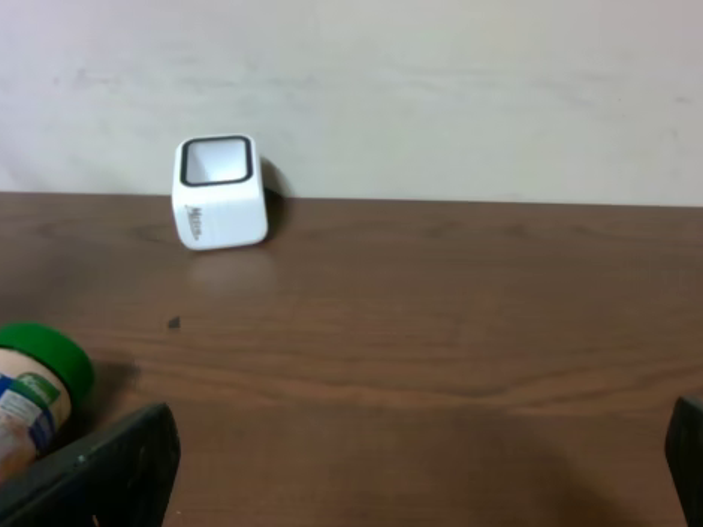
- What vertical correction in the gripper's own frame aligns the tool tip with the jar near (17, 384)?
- down by 8.7 cm
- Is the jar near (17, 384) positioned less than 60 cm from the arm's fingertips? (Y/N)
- Y
